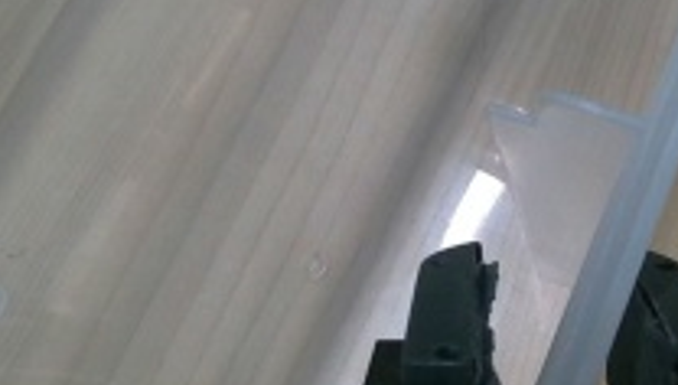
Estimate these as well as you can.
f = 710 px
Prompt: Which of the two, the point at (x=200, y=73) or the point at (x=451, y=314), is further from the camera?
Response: the point at (x=200, y=73)

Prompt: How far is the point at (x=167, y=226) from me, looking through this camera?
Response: 20.1 cm

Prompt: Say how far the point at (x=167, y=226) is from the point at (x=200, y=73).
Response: 4.5 cm

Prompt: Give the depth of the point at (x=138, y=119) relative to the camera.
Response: 21.4 cm

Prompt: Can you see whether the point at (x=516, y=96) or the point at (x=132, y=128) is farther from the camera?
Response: the point at (x=132, y=128)

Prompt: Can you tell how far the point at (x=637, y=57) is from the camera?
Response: 17.5 cm

